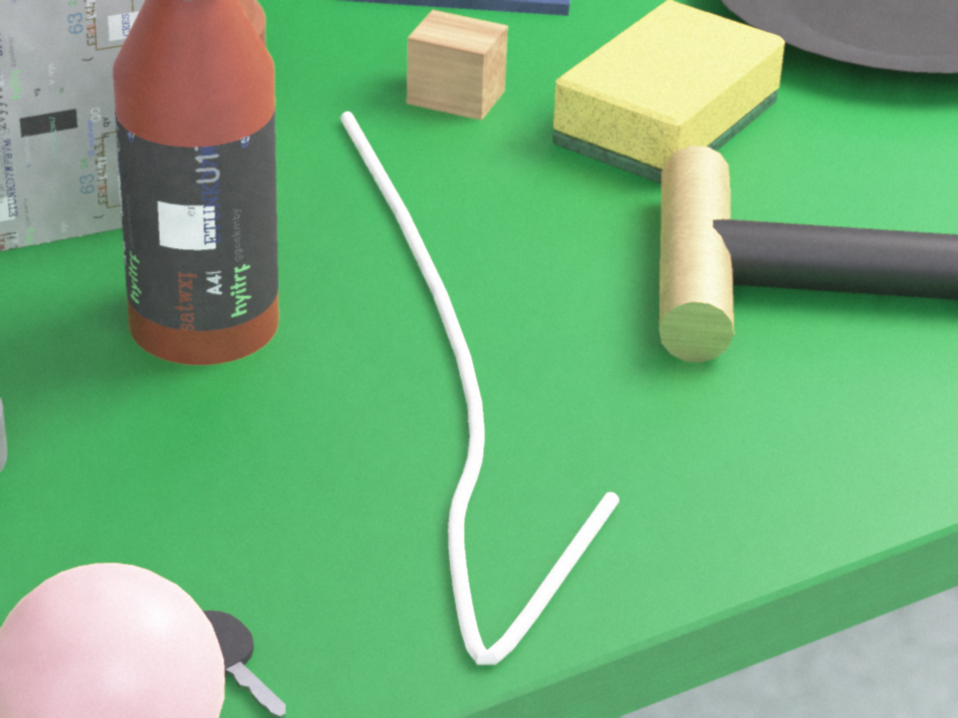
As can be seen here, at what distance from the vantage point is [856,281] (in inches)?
35.13

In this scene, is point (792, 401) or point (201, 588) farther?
point (792, 401)

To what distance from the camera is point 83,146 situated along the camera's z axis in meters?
0.90

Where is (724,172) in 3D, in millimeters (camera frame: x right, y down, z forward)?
(97, -74, 936)

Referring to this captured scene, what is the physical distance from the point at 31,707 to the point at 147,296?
0.23 m

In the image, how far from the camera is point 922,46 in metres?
1.06

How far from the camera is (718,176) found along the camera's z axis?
927 millimetres

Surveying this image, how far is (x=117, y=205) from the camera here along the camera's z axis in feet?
3.01

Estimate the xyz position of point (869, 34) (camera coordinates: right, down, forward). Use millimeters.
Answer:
(176, -146, 1070)

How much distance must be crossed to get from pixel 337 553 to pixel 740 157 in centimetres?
30.2

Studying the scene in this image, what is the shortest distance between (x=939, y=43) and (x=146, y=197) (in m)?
0.41

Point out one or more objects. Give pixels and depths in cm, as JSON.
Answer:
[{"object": "sponge", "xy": [667, 89], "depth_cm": 96.7}]

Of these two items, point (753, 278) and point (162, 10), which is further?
point (753, 278)

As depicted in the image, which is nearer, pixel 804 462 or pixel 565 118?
pixel 804 462

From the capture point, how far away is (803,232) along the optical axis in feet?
2.93

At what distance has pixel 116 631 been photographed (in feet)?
2.12

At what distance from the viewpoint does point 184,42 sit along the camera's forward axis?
2.588ft

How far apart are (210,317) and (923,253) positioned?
0.27 meters
